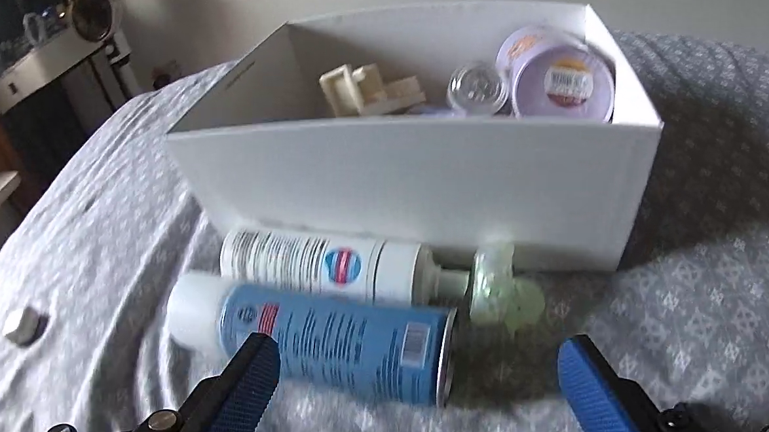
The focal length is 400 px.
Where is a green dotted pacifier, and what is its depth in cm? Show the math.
Location: (501, 293)
Edge pixels: (505, 328), (513, 244)
Span in pixels = sqrt((513 - 505)^2 + (328 - 244)^2) = 84 px
Actual span: about 4.7 cm
Distance = focal length * actual span / span in pixels = 400 * 4.7 / 84 = 22.4 cm
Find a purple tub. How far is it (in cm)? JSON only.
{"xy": [561, 82], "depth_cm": 24.0}
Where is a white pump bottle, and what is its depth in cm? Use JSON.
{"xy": [329, 263], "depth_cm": 22.6}
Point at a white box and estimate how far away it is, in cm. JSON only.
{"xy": [420, 173], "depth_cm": 20.3}
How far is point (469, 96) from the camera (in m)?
0.266
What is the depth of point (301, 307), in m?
0.194
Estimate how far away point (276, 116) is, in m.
0.343
